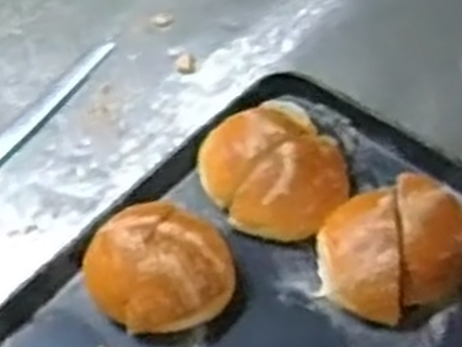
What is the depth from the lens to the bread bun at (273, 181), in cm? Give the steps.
Opposite edges: (197, 172), (349, 172)
Physical span across the view ≈ 13.8 cm
Span in the image = 349 - 197 = 152 px
Focal length ≈ 990 px
Distance = focal length × physical span / span in the image = 990 × 13.8 / 152 = 89.9 cm
